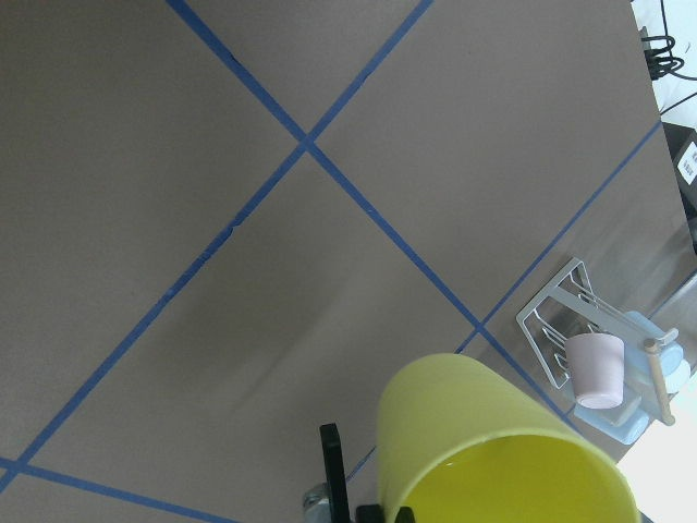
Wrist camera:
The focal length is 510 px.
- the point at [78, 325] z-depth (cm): 43.2
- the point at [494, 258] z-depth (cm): 67.3
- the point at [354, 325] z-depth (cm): 59.5
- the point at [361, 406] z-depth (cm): 66.2
